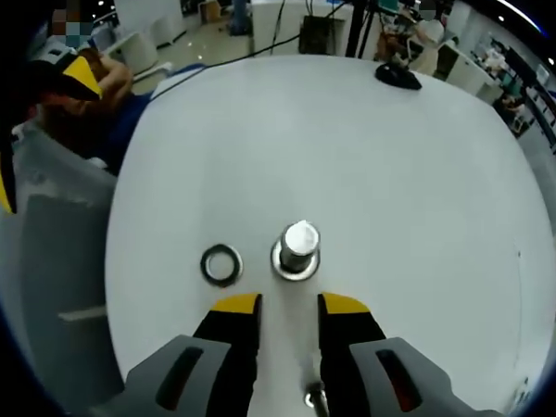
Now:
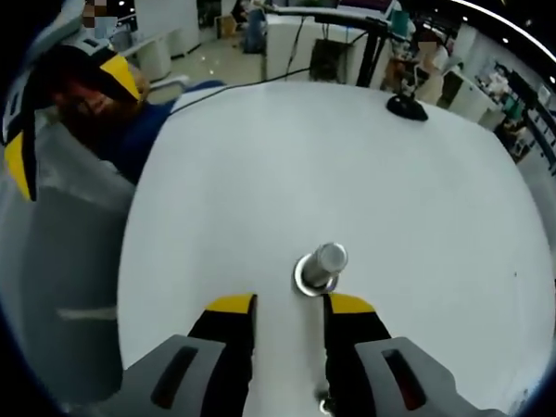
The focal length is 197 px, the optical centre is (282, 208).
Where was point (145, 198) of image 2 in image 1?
[127, 191]
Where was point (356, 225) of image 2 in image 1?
[347, 202]
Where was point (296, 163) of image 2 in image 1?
[280, 138]
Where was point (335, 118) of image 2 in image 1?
[322, 89]
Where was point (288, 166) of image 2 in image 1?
[271, 142]
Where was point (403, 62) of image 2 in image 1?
[395, 36]
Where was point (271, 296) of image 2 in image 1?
[258, 283]
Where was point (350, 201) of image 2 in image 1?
[340, 176]
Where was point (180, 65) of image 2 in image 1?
[166, 53]
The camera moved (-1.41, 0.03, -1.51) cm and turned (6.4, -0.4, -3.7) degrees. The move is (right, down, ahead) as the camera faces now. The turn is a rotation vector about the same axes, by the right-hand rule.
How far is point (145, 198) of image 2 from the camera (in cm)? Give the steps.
Match in image 1: (127, 191)
Lens distortion: too large to triangulate
Estimated depth ≈ 19.6 cm
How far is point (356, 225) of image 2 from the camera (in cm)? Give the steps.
Match in image 1: (347, 202)
Lens distortion: small
With the camera's turn undone = (347, 202) rotated by (-6.4, 0.4, 3.7) degrees = (348, 228)
Disparity in x = 348 - 356 = -8 px, too small to triangulate
Estimated depth ≈ 18.8 cm
